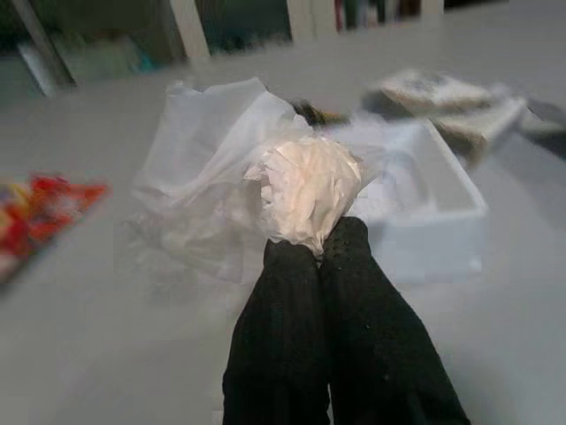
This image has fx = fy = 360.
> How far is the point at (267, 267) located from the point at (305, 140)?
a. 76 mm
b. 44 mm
b
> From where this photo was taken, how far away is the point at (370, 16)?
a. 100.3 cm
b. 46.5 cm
a
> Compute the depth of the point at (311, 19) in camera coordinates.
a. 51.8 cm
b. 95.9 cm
b
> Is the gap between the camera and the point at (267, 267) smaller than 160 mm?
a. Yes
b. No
a
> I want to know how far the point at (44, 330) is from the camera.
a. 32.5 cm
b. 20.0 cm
b
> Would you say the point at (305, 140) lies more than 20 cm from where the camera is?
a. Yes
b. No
b
